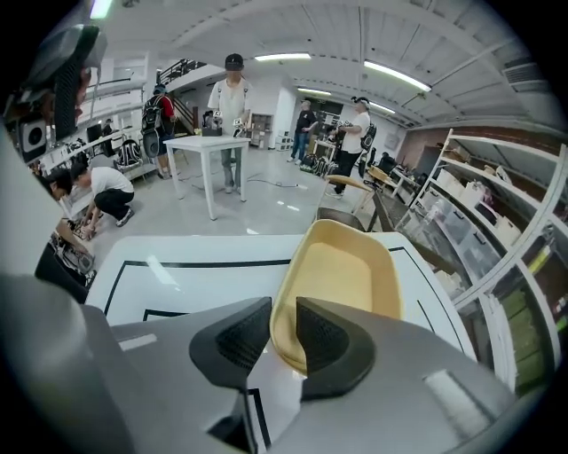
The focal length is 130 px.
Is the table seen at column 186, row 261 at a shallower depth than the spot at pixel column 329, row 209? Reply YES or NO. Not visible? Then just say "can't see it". YES
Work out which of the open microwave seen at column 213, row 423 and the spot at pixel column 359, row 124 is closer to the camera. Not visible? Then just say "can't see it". can't see it
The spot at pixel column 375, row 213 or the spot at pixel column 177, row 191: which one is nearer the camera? the spot at pixel column 375, row 213
